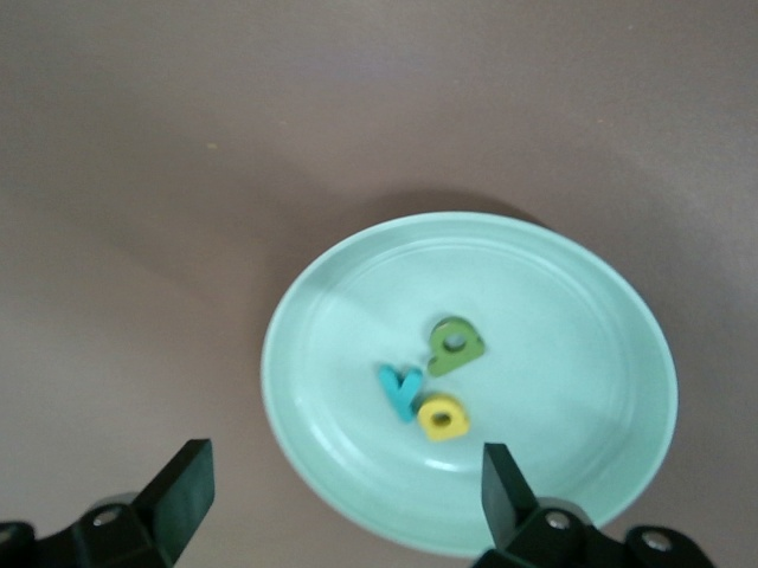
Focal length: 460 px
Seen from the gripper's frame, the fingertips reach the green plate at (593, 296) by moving 10.6 centimetres right, 5.0 centimetres up and 4.5 centimetres forward.
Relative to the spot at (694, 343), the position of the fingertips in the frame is lower.
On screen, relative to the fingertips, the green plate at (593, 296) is higher.
